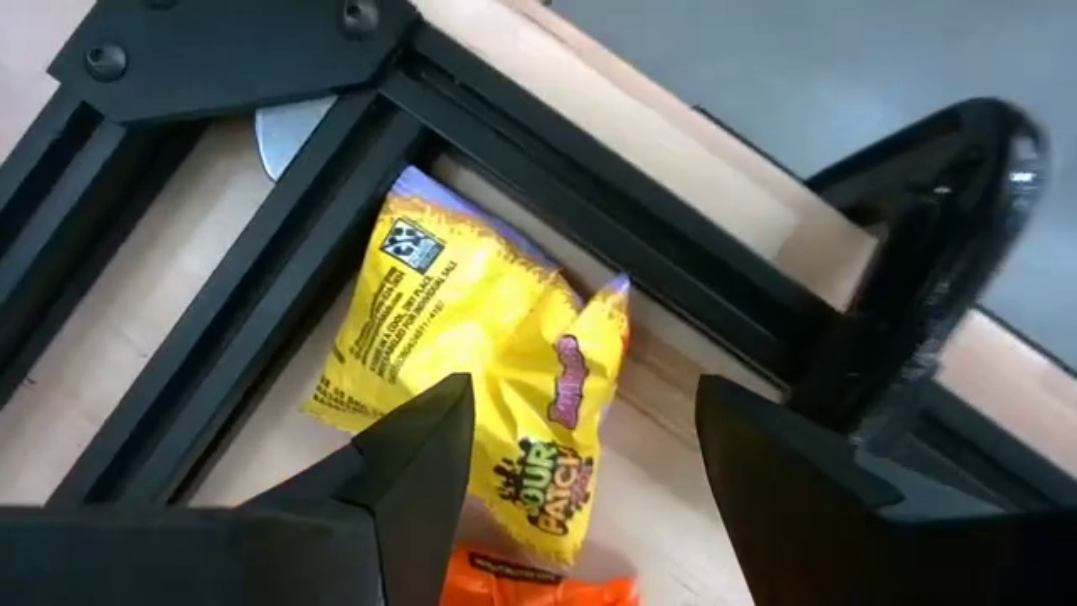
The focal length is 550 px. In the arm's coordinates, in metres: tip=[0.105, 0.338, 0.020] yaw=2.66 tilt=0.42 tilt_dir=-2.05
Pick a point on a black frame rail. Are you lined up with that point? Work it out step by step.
Black frame rail: at (556, 201)
Spot straight below the gripper: (588, 398)
Gap right in the image ≈ -0.006 m
Gap up in the image ≈ 0.044 m
Image right, in the arm's axes = (cos(yaw), sin(yaw)) = (cos(2.66), sin(2.66)) = (-0.886, 0.463)
Image up, in the arm's axes = (-sin(yaw), cos(yaw)) = (-0.463, -0.886)
Move = gap right * image right + gap up * image up = -0.006 * (-0.886, 0.463) + 0.044 * (-0.463, -0.886) = (-0.015, -0.042) m
Target = tip + move = (0.105, 0.338) + (-0.015, -0.042) = (0.090, 0.296) m
Distance to move = sqrt((-0.015)^2 + (-0.042)^2) = 0.045 m
Lined up (within 0.02 m)? 0.045 >= 0.02, so no
